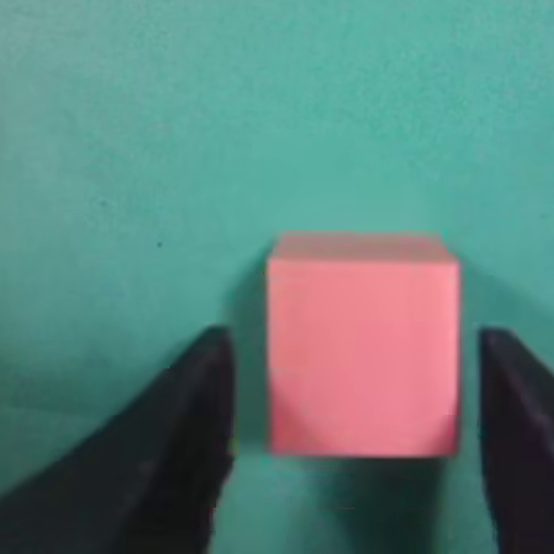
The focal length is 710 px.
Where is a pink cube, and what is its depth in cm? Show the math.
Pixel: (363, 344)
Edge pixels: (266, 346), (460, 346)
Span in pixels = 460 - 266 = 194 px
Physical span ≈ 3.2 cm
Distance from the camera = focal length * physical span / span in pixels = 710 * 3.2 / 194 = 11.7 cm
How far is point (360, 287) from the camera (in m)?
0.117
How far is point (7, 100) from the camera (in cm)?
14.5
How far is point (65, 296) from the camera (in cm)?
14.7
